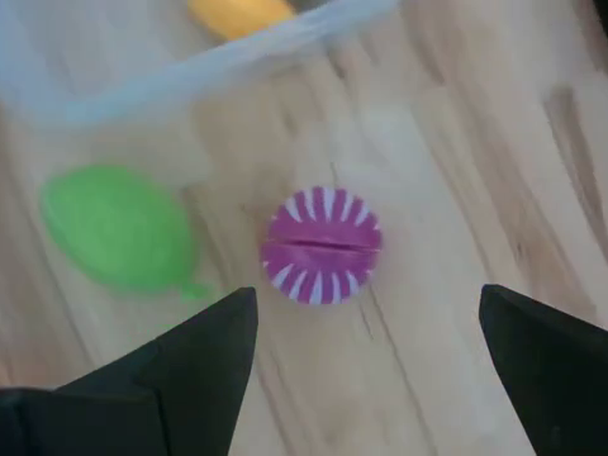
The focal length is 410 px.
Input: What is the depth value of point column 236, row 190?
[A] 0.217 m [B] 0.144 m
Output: [A] 0.217 m
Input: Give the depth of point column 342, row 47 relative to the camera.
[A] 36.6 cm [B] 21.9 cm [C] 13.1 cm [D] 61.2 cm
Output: [B] 21.9 cm
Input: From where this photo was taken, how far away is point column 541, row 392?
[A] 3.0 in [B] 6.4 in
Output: [A] 3.0 in
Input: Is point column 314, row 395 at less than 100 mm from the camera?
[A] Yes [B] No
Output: [B] No
